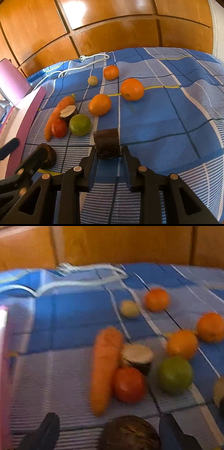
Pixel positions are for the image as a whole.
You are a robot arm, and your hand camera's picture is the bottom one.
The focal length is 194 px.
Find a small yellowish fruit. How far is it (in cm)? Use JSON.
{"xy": [129, 308], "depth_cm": 26.3}
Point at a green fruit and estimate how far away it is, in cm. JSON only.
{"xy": [173, 374], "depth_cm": 15.6}
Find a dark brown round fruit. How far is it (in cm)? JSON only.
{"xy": [130, 443], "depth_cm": 11.2}
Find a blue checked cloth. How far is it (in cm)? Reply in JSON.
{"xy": [60, 322], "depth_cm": 26.8}
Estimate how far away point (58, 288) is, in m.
0.319
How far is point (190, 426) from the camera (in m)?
0.140
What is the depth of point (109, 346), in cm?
18.3
